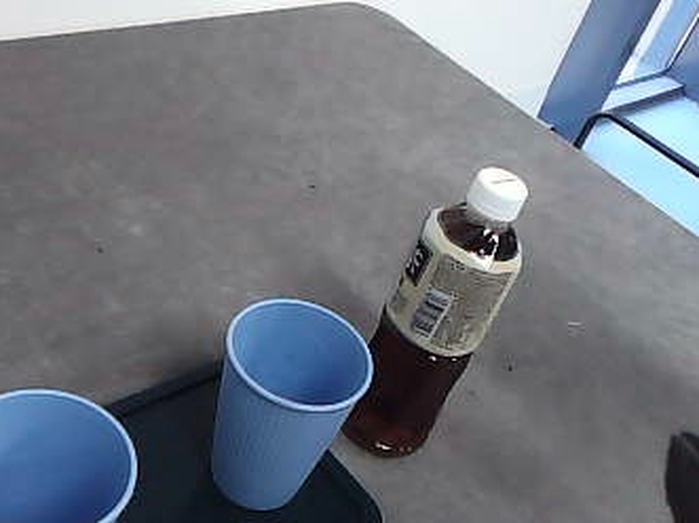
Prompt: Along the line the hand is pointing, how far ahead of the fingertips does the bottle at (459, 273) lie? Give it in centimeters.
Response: 40 centimeters.

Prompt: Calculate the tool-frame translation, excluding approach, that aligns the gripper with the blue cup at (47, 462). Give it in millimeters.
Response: It's 131 millimeters left and 196 millimeters down.

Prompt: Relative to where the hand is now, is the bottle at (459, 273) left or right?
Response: For the bottle at (459, 273), it's right.

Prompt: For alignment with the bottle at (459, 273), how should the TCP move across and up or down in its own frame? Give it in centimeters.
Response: You'd move 8 centimeters right and 14 centimeters down.

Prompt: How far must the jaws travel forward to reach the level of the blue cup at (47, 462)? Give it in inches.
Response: It's 12 inches.

